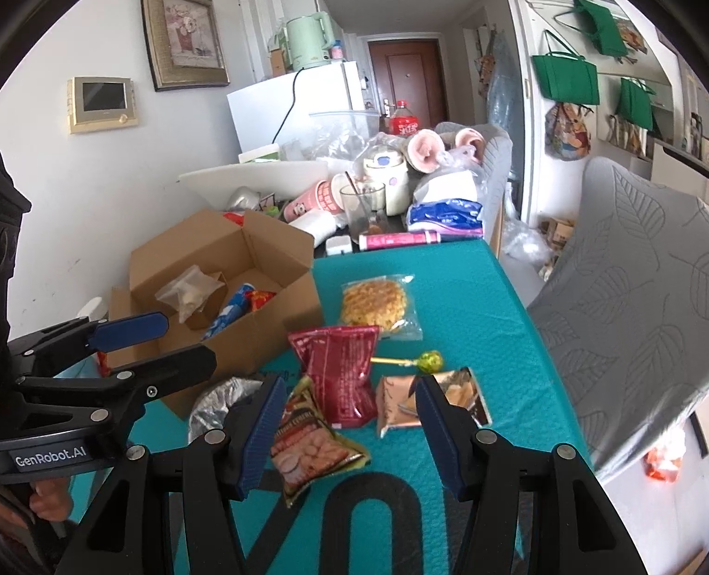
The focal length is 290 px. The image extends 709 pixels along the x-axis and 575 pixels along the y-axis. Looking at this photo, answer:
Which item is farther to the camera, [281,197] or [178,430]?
[281,197]

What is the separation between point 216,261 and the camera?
0.47m

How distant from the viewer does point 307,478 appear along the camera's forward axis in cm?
18.7

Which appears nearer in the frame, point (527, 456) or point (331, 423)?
point (527, 456)

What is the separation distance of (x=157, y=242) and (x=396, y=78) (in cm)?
378.2

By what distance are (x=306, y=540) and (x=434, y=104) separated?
417.6 centimetres

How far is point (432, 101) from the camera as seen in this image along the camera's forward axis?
3137 millimetres

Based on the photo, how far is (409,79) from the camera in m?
2.99

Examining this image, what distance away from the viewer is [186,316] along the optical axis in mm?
357

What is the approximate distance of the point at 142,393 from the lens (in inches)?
3.29

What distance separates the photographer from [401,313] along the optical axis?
0.35 metres

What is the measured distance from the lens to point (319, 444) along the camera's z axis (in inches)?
7.95

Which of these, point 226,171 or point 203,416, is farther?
point 226,171

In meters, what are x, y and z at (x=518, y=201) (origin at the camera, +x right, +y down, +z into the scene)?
(1.201, -0.649, 1.779)

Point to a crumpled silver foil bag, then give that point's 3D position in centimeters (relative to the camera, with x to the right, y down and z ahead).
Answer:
[217,404], at (-13.9, 11.6, 24.7)

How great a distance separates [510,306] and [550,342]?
20.6 centimetres

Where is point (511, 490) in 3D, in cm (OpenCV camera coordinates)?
(3.8, 4.7, 4.7)

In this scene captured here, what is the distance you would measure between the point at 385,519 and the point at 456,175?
519 millimetres
